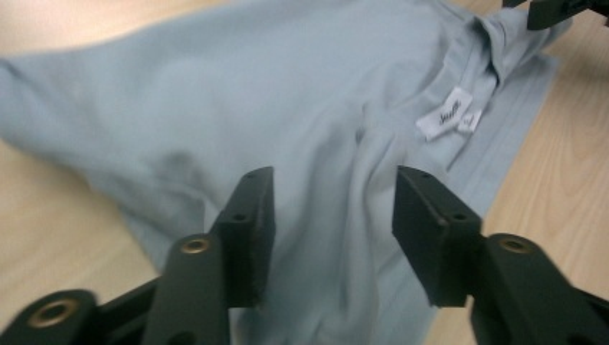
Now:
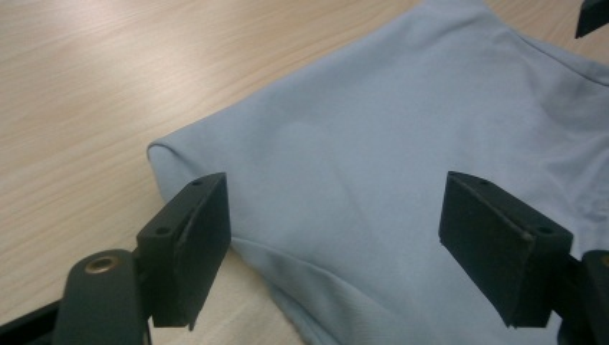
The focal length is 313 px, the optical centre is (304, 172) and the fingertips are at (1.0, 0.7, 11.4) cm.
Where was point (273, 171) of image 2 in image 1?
[150, 104]
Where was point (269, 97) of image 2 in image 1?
[158, 34]
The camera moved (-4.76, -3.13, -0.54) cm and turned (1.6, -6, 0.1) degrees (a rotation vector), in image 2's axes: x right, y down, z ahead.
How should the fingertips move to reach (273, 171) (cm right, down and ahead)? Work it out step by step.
Same point in image 1: (150, 104)
Lens distortion: small
Without the rotation = (150, 104) rotated by (-1.6, 6, -0.1) degrees = (189, 116)
Disparity in x = 189 − 273 = -84 px
Pixels from centre = 189 − 304 = -115 px
Depth = (focal length × move right − pixels from centre × move ahead) ÷ disparity = (313 × (-4.76) − (-115) × (-0.54)) ÷ (-84) = (-1489.88 − 62.1) ÷ (-84) = -1551.98 ÷ (-84) = 18.5 cm
Right of the camera = (x − centre x) × depth ÷ focal length = (273 − 304) × 18.5 ÷ 313 = -1.8 cm
Down from the camera = (y − centre y) × depth ÷ focal length = (171 − 172) × 18.5 ÷ 313 = -0.1 cm
From the fingertips = (right, down, depth) − fingertips = (-1.8, -0.1, 18.5) − (1.0, 0.7, 11.4) = (-2.8, -0.8, 7.1) cm
Between the fingers? no
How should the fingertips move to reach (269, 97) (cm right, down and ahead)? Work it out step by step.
Same point in image 1: (158, 34)
Lens distortion: small
Without the rotation = (158, 34) rotated by (-1.6, 6, -0.1) degrees = (197, 50)
Disparity in x = 197 − 269 = -72 px
Pixels from centre = 197 − 304 = -107 px
Depth = (focal length × move right − pixels from centre × move ahead) ÷ disparity = (313 × (-4.76) − (-107) × (-0.54)) ÷ (-72) = (-1489.88 − 57.78) ÷ (-72) = -1547.66 ÷ (-72) = 21.5 cm
Right of the camera = (x − centre x) × depth ÷ focal length = (269 − 304) × 21.5 ÷ 313 = -2.4 cm
Down from the camera = (y − centre y) × depth ÷ focal length = (97 − 172) × 21.5 ÷ 313 = -5.2 cm
From the fingertips = (right, down, depth) − fingertips = (-2.4, -5.2, 21.5) − (1.0, 0.7, 11.4) = (-3.4, -5.9, 10.1) cm
Between the fingers? no
